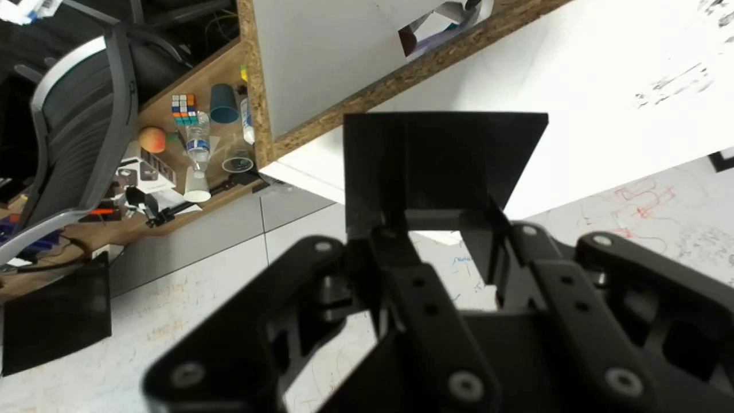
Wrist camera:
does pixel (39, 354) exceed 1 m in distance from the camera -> yes
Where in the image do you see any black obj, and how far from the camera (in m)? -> (446, 163), 0.15 m
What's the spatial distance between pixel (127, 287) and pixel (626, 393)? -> 2.36 m
